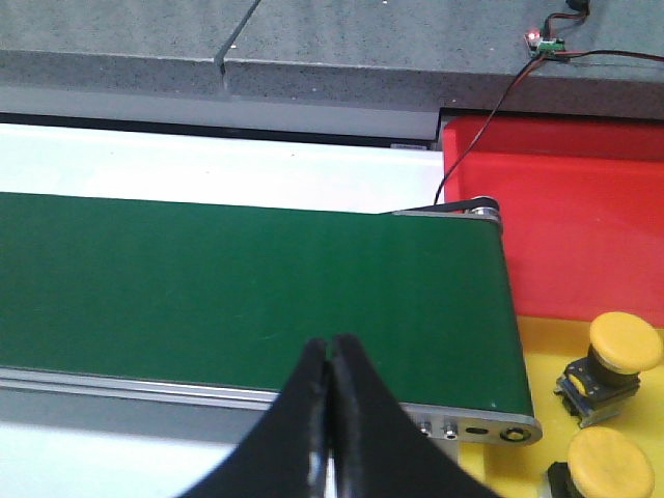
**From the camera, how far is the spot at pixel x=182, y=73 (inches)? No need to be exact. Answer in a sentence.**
The distance between the lens and the spot at pixel x=182, y=73 is 20 in.

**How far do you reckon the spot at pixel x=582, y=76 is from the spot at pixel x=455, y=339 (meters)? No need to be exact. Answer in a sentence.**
The spot at pixel x=582, y=76 and the spot at pixel x=455, y=339 sit about 0.31 m from each other.

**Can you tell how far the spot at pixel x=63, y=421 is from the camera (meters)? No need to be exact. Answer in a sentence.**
The depth of the spot at pixel x=63, y=421 is 0.34 m.

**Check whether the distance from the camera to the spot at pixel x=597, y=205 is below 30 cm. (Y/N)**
N

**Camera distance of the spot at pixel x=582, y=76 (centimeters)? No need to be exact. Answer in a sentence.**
The depth of the spot at pixel x=582, y=76 is 47 cm.

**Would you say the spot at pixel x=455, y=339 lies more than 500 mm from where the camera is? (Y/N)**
N

